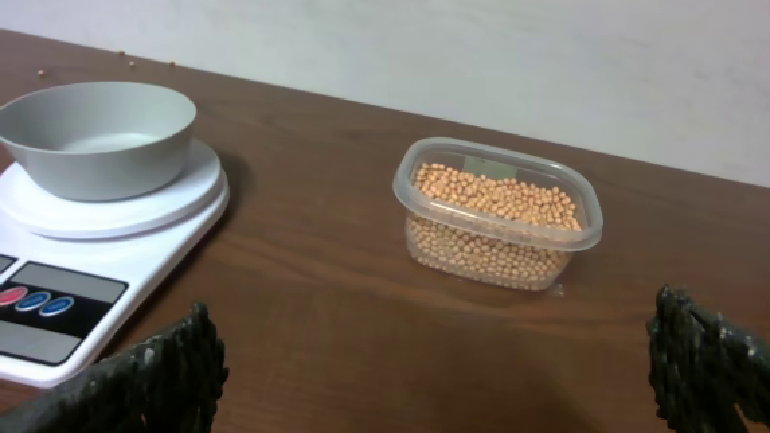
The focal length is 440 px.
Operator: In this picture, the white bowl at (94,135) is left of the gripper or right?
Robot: left
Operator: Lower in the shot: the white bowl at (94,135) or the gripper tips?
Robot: the gripper tips
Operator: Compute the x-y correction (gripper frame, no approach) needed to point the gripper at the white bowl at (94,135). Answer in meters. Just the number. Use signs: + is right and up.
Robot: (-0.271, -0.035)
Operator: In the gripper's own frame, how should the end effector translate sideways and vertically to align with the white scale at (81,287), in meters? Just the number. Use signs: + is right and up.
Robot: (-0.207, -0.090)
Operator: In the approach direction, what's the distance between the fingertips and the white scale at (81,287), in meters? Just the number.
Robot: 0.137
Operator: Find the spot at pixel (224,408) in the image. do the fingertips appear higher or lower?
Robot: higher
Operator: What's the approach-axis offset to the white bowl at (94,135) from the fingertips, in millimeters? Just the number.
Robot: 263
